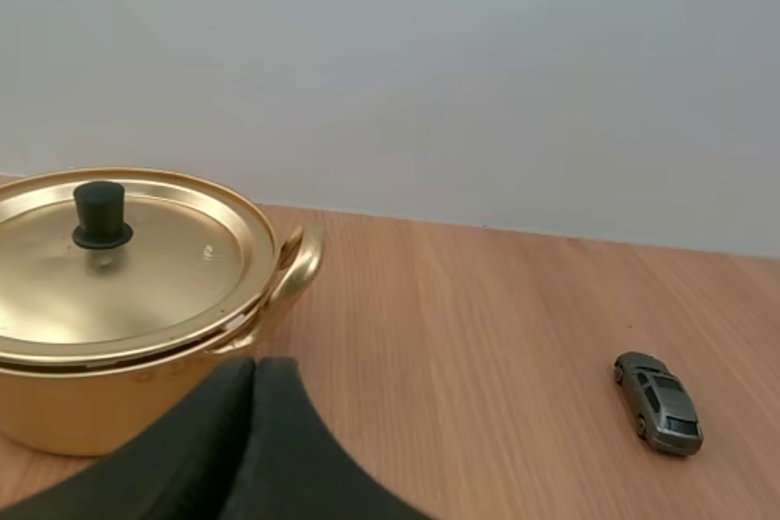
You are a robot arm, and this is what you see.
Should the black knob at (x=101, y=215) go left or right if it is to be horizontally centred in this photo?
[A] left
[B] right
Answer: [B]
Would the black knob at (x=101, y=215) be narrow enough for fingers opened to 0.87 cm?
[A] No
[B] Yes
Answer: [A]
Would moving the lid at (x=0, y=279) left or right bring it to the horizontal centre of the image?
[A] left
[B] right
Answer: [B]
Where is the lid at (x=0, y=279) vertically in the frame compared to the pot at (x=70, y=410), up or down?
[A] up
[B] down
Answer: [A]
